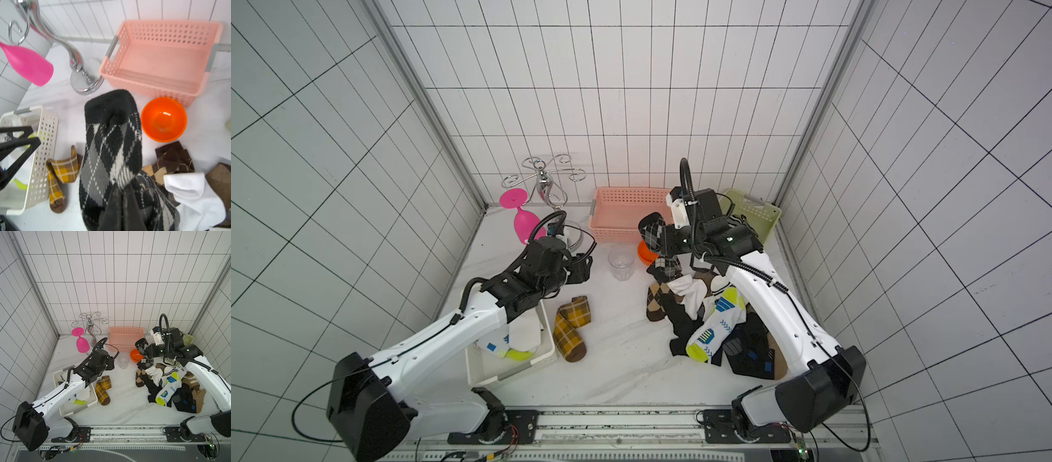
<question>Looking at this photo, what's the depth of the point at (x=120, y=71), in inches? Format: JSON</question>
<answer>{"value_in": 19.0}</answer>
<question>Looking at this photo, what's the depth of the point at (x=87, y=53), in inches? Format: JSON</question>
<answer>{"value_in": 23.1}</answer>
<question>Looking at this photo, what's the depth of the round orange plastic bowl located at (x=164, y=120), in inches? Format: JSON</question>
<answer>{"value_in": 14.1}</answer>
